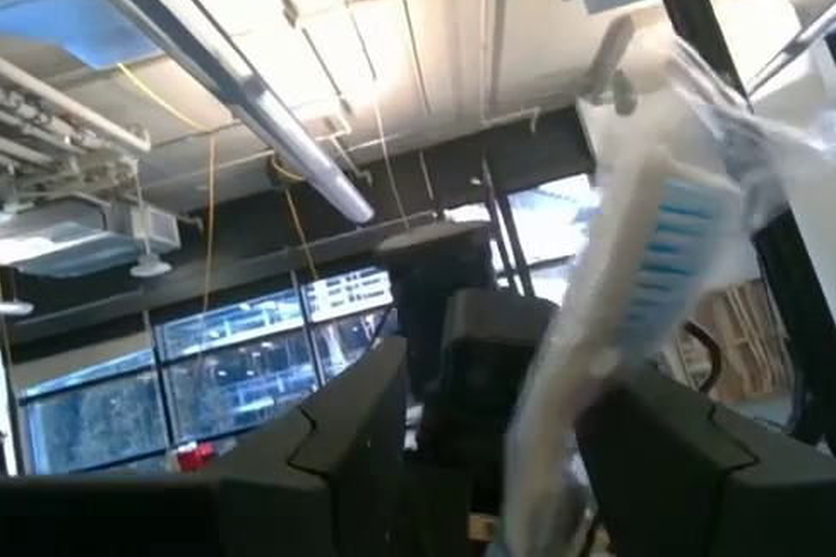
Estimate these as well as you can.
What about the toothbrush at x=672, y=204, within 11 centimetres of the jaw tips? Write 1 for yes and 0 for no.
1
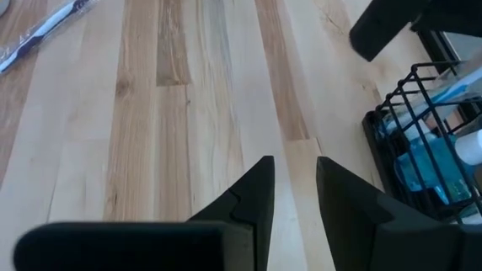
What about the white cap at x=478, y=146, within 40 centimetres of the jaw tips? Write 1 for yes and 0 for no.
1
